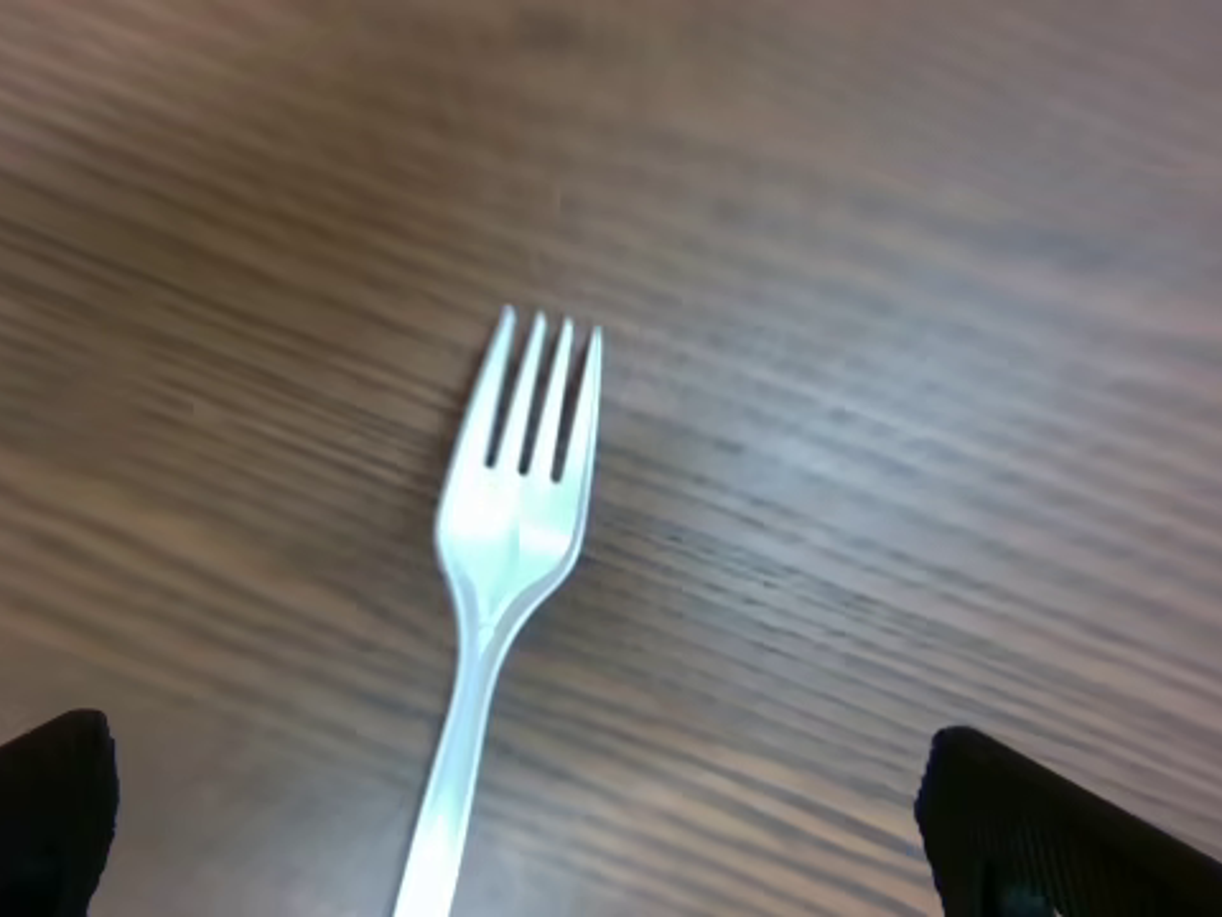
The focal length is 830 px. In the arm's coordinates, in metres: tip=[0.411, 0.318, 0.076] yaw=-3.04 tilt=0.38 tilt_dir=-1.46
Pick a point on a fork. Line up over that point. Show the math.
Fork: pixel (510, 526)
Spot straight below the gripper: (517, 610)
Offset right in the picture ≈ -0.001 m
Offset up in the picture ≈ 0.017 m
Picture right, in the arm's axes = (cos(yaw), sin(yaw)) = (cos(-3.04), sin(-3.04)) = (-0.995, -0.101)
Picture up, in the arm's axes = (-sin(yaw), cos(yaw)) = (0.101, -0.995)
Move = offset right × picture right + offset up × picture up = -0.001 × (-0.995, -0.101) + 0.017 × (0.101, -0.995) = (0.003, -0.017) m
Target = tip + move = (0.411, 0.318) + (0.003, -0.017) = (0.414, 0.301) m
Length of the move = √(0.003² + (-0.017)²) = 0.017 m
Lined up to begin with (within 0.02 m)? 0.017 < 0.02, so yes
